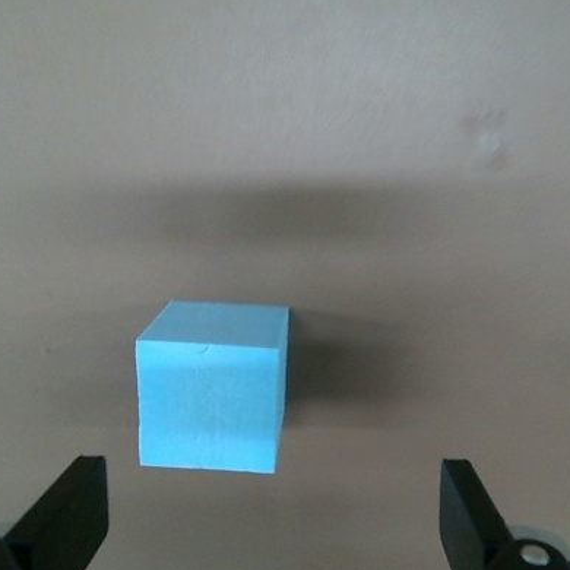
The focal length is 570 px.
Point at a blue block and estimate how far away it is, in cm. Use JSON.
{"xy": [211, 360], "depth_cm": 24.9}
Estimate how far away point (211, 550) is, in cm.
33.9
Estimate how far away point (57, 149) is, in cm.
28.5
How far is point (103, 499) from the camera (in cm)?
15.0
